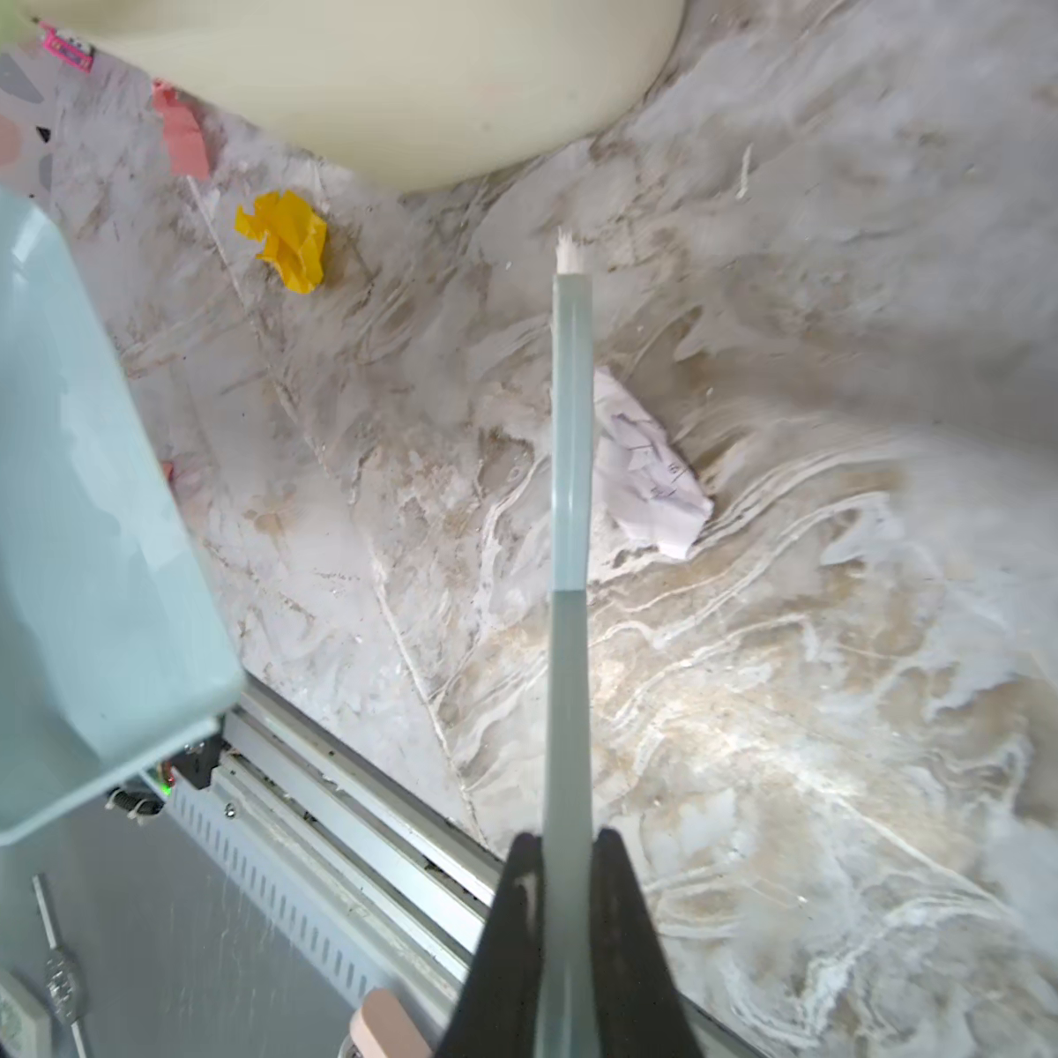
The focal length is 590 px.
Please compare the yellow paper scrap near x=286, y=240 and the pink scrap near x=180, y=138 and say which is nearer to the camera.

yellow paper scrap

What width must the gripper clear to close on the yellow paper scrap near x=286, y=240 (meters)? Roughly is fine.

0.04

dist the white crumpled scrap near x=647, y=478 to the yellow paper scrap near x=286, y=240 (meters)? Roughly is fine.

0.26

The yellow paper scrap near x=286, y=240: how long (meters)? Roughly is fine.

0.06

